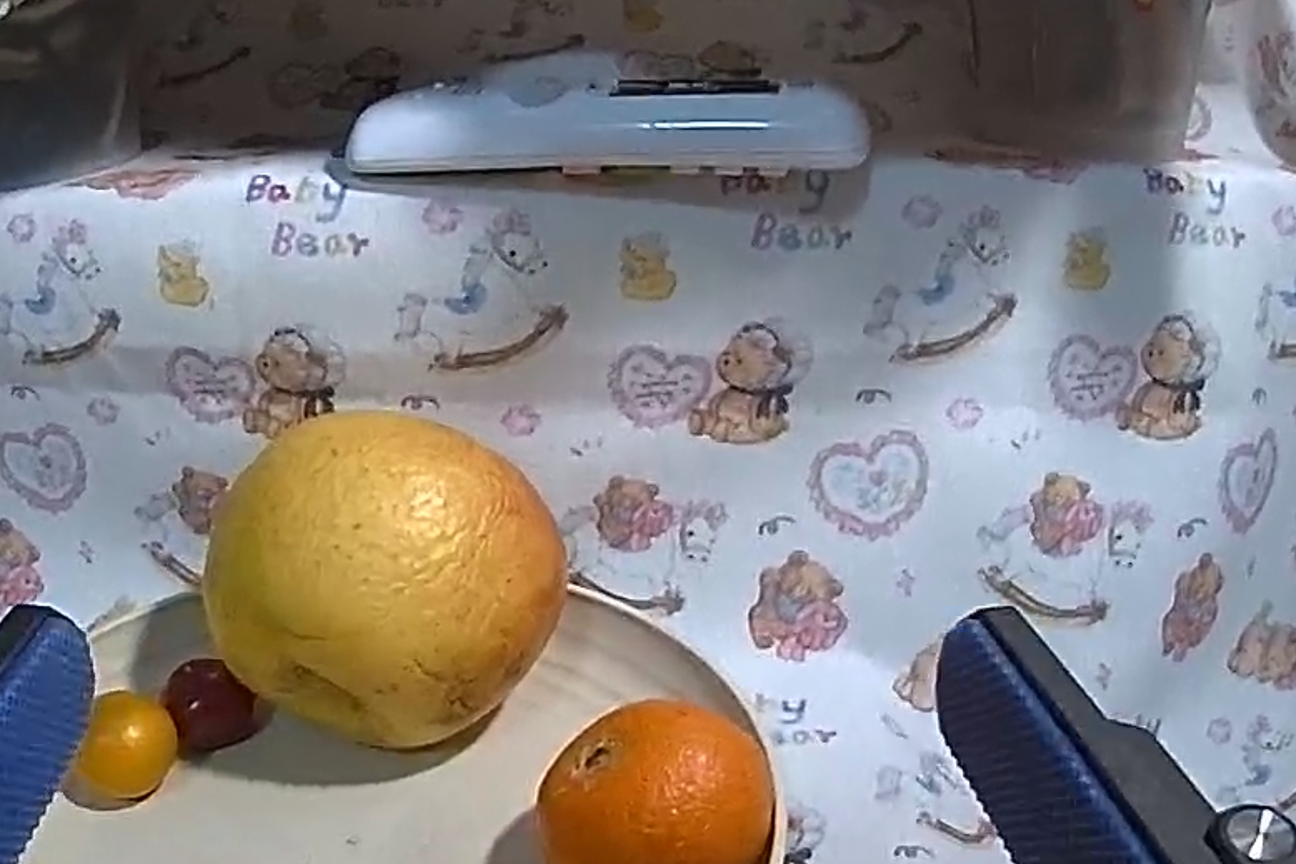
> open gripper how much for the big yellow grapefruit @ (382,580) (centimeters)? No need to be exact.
9
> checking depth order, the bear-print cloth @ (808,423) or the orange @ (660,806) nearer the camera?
orange
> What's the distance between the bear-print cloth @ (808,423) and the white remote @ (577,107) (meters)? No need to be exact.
0.11
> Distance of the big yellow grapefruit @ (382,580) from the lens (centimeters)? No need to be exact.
22
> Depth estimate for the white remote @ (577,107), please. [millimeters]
265
